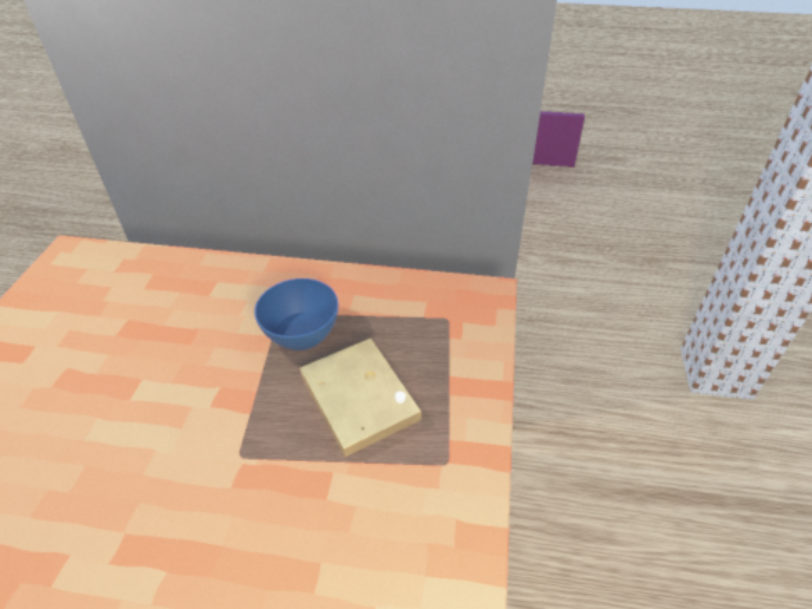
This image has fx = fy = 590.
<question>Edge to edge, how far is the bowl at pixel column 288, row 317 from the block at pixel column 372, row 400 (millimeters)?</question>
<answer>31 millimeters</answer>
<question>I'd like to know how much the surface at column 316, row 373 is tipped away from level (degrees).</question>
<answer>0 degrees</answer>
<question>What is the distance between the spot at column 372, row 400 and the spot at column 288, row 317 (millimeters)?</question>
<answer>249 millimeters</answer>
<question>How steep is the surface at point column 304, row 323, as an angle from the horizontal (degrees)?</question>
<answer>0 degrees</answer>
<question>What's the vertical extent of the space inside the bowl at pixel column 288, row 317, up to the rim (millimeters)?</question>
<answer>59 millimeters</answer>
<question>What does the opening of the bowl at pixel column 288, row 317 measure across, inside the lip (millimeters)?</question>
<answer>133 millimeters</answer>
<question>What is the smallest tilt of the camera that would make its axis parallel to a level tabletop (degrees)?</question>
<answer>45 degrees</answer>
